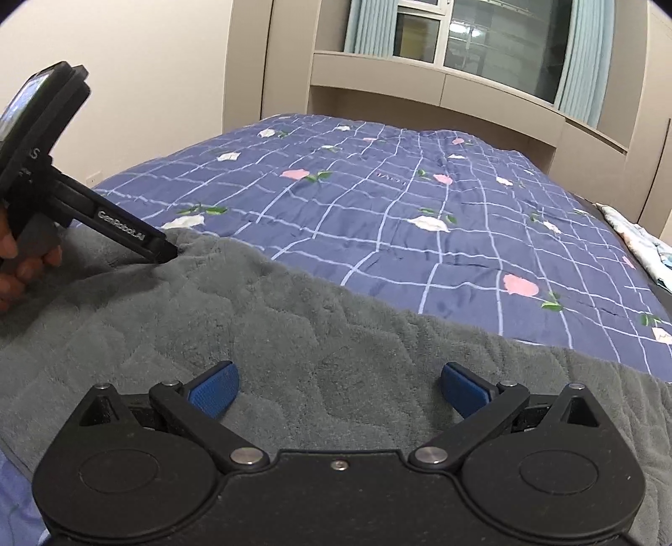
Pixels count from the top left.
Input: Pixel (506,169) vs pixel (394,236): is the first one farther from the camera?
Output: Yep
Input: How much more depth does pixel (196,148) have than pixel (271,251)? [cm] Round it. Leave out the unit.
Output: 28
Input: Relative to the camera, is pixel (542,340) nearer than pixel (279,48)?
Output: Yep
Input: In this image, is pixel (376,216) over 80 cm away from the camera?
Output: Nope
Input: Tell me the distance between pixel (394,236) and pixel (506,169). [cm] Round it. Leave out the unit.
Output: 62
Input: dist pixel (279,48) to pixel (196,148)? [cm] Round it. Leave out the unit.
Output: 126
